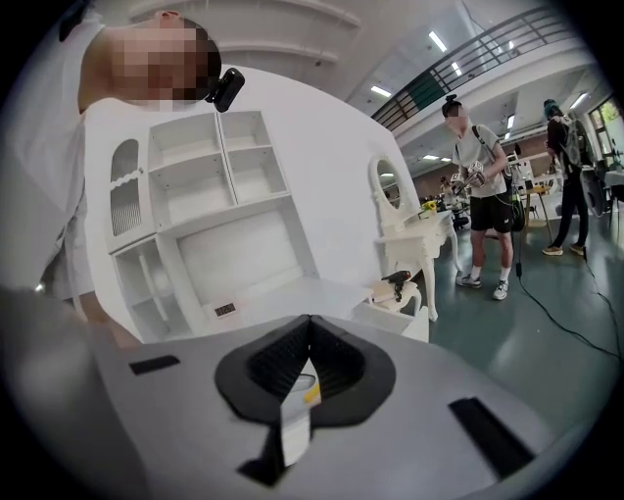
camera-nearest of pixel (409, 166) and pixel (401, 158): pixel (401, 158)
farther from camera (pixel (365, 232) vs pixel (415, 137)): pixel (415, 137)
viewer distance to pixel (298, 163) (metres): 1.02
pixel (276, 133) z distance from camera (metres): 0.95
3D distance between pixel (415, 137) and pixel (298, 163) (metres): 3.55
